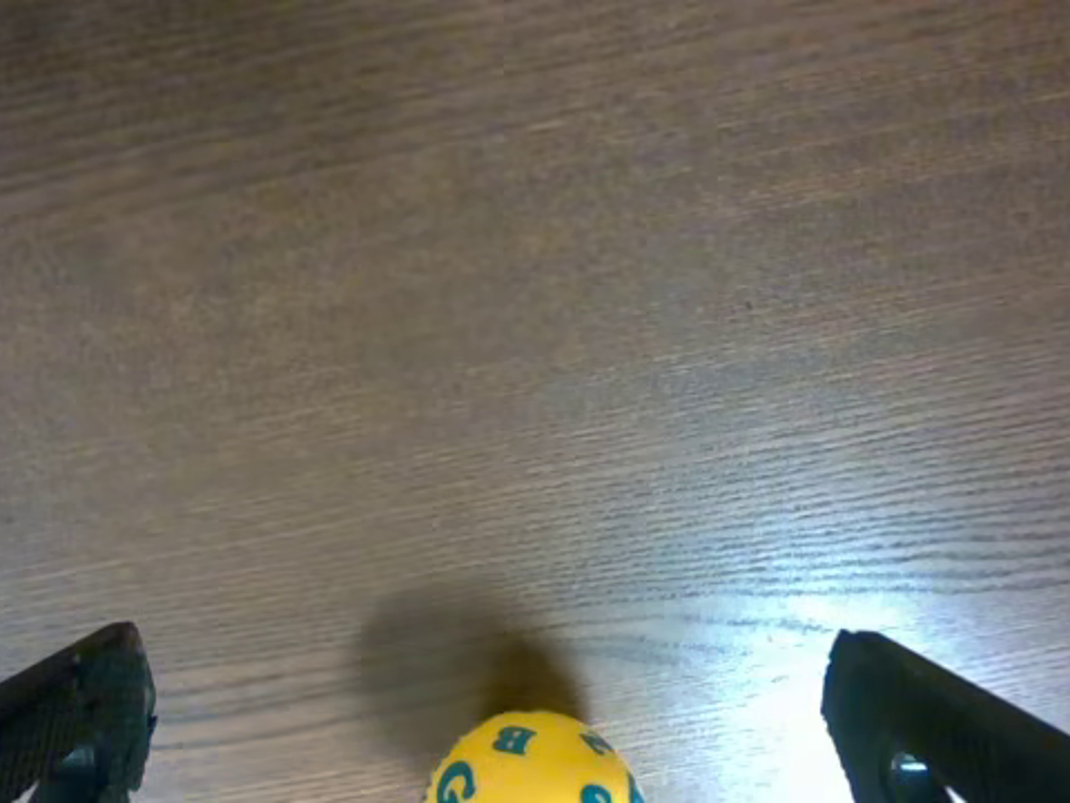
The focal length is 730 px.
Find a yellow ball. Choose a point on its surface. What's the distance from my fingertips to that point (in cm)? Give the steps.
Where the fingertips would meet: pixel (495, 664), depth ≈ 9.5 cm
Yellow ball: pixel (531, 759), depth ≈ 19.3 cm
Forward = object depth − fingertip depth = 19.3 − 9.5 = 9.8 cm
Right of the fingertips ≈ 0.9 cm
Down from the fingertips ≈ 6.2 cm
Total distance = √(forward² + right² + down²) = √(9.8² + 0.9² + 6.2²) = 11.6 cm
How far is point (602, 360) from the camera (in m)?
0.22
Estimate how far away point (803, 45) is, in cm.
20.0
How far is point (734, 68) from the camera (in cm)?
20.1
